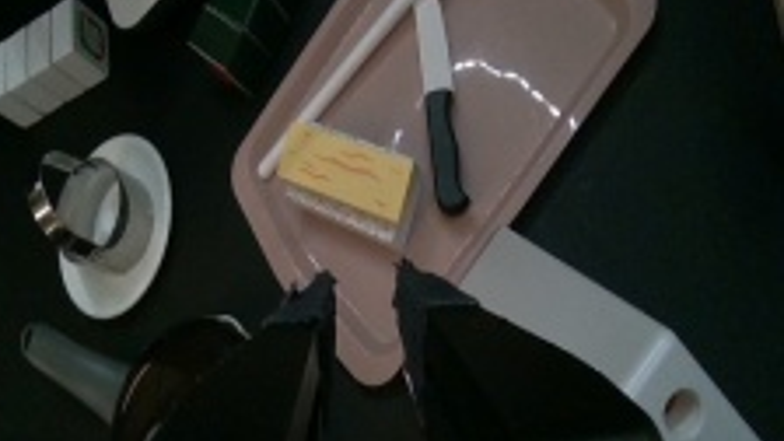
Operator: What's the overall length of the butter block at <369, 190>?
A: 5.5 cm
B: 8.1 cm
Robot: B
